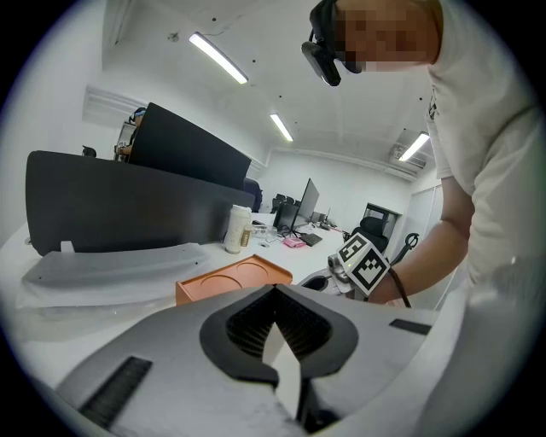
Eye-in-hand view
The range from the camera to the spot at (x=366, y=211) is 3.57 m.
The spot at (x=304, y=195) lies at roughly 0.86 m from the camera.
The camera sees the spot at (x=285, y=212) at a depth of 1.09 m.
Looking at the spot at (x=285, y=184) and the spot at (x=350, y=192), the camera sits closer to the spot at (x=350, y=192).
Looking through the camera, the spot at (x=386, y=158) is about 2.97 m away.
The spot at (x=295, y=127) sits 3.60 m from the camera.
